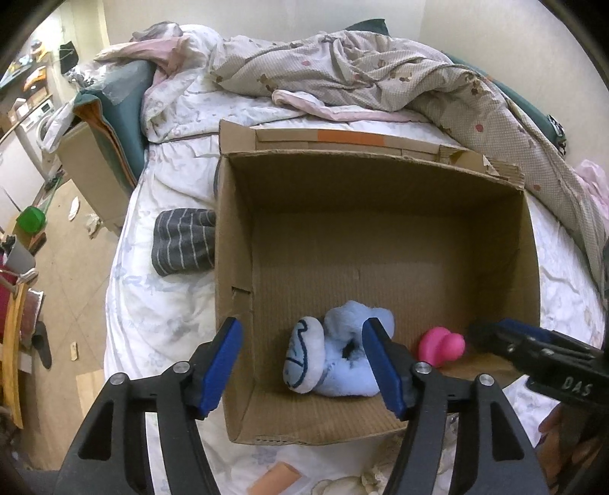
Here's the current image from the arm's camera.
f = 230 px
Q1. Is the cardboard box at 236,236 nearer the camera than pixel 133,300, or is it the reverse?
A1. the cardboard box at 236,236

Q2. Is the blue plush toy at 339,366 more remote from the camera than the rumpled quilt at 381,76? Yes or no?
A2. No.

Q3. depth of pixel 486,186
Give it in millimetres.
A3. 161 mm from the camera.

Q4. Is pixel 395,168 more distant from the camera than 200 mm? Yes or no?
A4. No.

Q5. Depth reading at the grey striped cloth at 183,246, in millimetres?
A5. Close to 253 mm.

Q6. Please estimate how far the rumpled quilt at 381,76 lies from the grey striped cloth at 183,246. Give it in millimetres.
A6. About 650 mm apart.

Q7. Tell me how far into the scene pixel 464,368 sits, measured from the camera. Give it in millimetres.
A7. Maybe 187 mm.

